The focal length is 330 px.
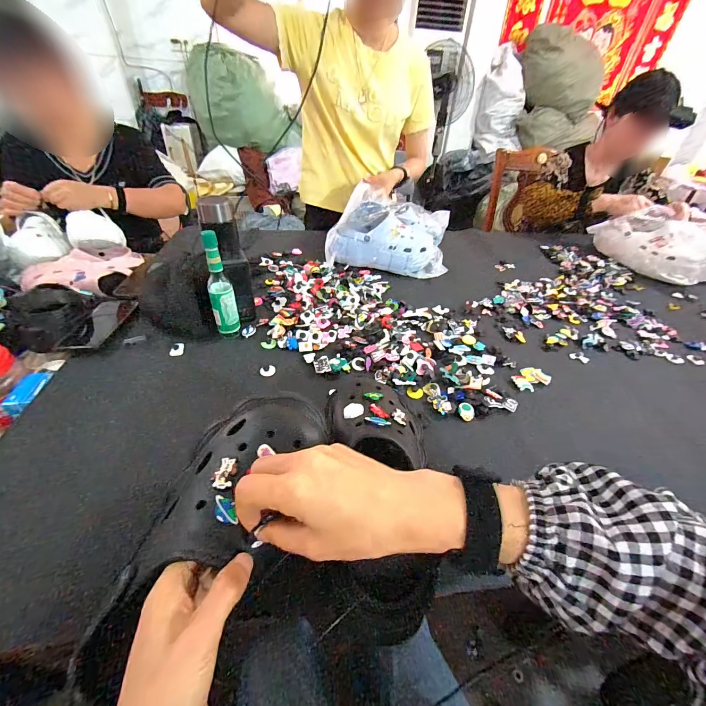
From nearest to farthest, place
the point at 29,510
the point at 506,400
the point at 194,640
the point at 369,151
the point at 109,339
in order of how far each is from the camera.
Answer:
the point at 194,640, the point at 506,400, the point at 109,339, the point at 29,510, the point at 369,151

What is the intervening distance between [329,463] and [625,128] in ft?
4.744

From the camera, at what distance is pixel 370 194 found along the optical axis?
879mm

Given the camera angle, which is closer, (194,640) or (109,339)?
(194,640)

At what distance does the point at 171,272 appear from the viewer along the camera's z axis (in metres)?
0.644

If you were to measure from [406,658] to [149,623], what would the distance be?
49.9 cm

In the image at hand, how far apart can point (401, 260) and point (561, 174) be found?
2.561 feet

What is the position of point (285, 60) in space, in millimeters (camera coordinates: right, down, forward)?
(-168, -730, 814)

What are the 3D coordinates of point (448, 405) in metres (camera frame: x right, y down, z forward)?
(0.144, 0.079, 0.491)

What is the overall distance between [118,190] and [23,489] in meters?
0.786

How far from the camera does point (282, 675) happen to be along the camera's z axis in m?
0.485

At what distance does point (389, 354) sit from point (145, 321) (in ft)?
1.487

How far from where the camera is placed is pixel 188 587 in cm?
22.6

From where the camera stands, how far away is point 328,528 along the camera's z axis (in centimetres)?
20.8

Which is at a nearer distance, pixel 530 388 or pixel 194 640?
pixel 194 640

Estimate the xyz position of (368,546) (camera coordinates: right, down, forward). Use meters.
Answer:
(0.010, 0.122, 0.205)

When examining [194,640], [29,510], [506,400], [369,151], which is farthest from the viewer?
[369,151]

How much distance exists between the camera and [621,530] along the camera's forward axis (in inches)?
7.40

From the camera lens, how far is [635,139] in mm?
1036

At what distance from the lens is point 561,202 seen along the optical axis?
41.16 inches

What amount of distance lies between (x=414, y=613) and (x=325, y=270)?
72.3 centimetres

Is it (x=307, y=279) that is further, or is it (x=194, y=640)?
(x=307, y=279)

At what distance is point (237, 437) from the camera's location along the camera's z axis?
1.000ft
